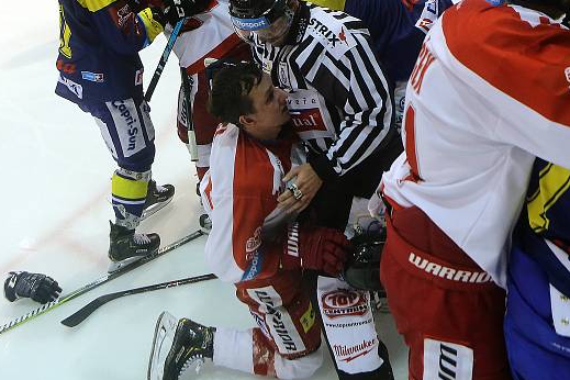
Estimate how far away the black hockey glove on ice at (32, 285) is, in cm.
278.7
